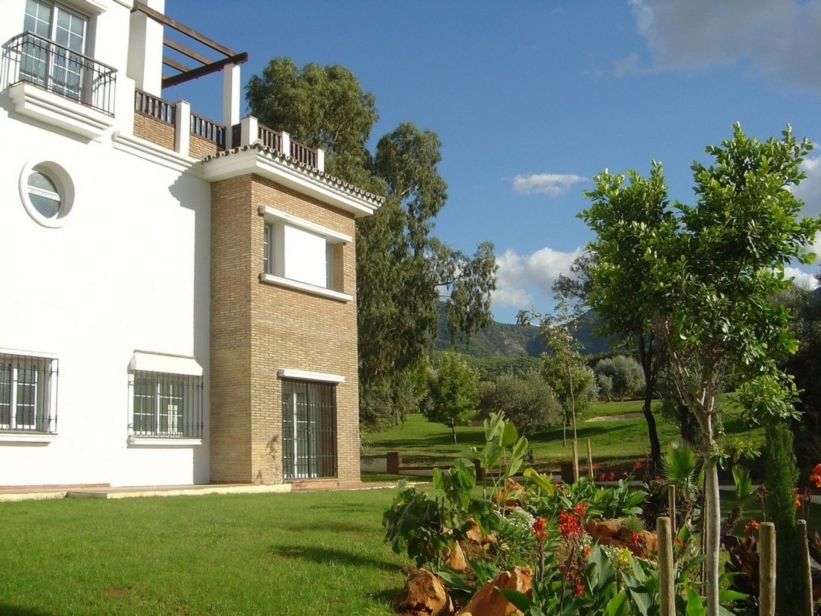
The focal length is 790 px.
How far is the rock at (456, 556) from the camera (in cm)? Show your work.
Endpoints: (448, 546), (461, 571)
True size ≈ 28.9 cm
Apparent size = √((461 − 448)² + (571 − 546)²) = 28 px
Depth = focal length × true size ÷ apparent size = 790 × 28.9 ÷ 28 = 815.4 cm
